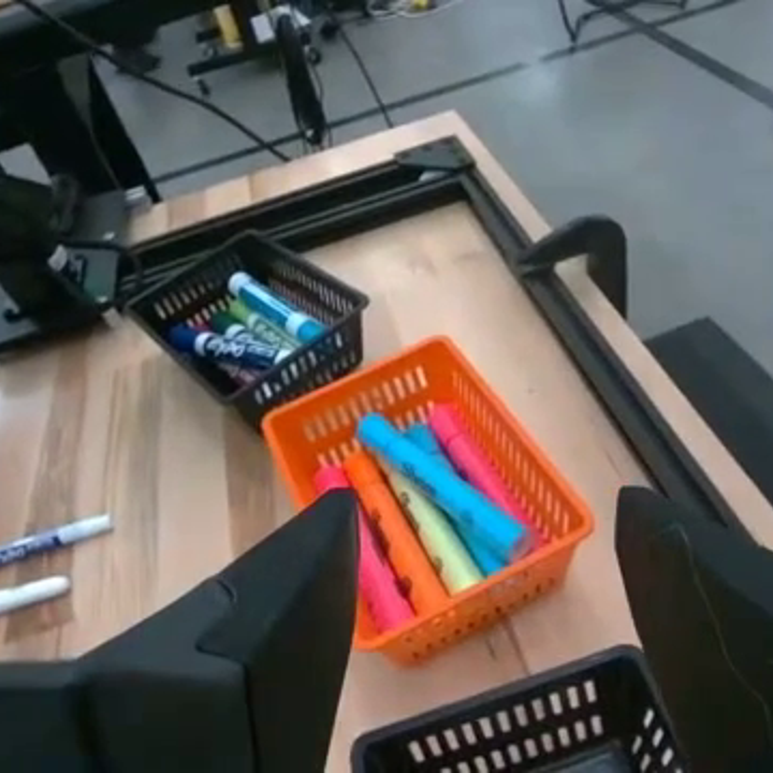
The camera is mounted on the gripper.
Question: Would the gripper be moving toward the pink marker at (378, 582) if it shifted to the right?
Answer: No.

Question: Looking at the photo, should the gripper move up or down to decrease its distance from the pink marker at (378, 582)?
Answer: Down.

